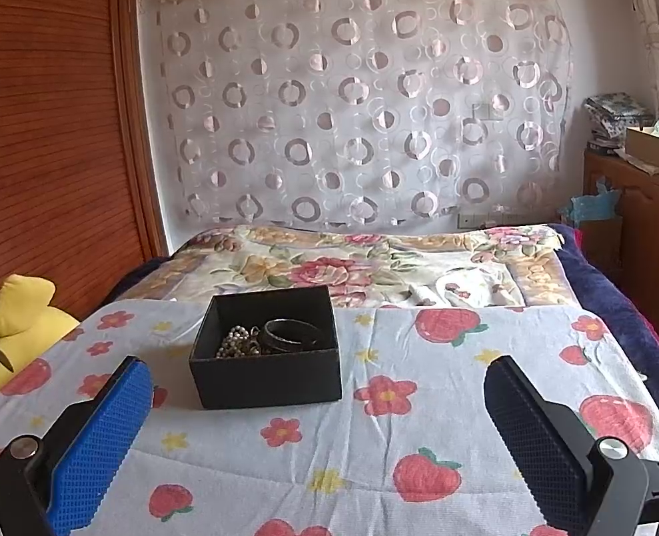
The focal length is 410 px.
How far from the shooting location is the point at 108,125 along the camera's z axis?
3.824 ft

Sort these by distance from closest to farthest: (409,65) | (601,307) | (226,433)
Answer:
(226,433) < (601,307) < (409,65)

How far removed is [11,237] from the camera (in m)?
0.798

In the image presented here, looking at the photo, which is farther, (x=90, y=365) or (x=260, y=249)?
(x=260, y=249)

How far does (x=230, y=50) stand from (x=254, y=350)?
2.079m

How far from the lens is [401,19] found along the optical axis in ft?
5.900

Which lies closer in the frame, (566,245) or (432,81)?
(566,245)

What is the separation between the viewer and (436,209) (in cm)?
217.5

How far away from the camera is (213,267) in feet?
4.207

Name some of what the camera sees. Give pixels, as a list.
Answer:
- dark bangle [292,333]

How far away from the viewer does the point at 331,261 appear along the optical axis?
4.456 feet

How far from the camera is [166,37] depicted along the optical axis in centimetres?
197.7

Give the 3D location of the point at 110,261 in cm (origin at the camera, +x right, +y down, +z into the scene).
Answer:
(-72.1, -1.6, 121.8)

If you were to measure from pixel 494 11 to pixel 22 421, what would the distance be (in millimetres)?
2332

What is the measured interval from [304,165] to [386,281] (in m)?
1.198

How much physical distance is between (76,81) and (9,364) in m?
0.870

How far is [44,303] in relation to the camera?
2.238ft

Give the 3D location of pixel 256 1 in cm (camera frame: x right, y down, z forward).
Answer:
(-38.6, -142.9, 185.2)
